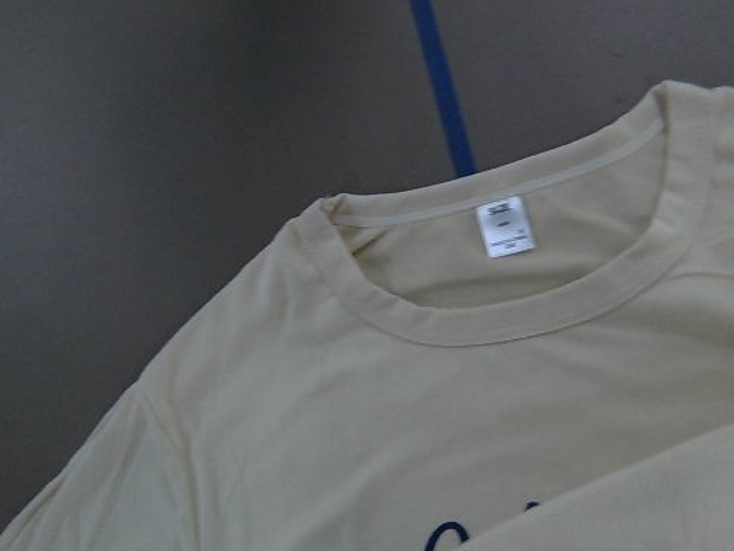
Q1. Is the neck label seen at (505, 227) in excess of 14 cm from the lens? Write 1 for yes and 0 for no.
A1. 1

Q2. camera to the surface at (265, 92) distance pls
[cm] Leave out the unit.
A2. 36.3

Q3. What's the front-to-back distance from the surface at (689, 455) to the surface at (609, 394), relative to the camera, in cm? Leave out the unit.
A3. 7.4

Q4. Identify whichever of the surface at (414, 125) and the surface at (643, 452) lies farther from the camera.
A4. surface at (414, 125)

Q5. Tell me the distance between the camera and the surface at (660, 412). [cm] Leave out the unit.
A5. 28.1

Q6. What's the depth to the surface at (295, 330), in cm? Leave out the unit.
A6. 33.9

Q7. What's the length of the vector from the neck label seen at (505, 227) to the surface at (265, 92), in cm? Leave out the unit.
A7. 14.9

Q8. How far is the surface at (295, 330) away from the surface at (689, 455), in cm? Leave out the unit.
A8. 19.0

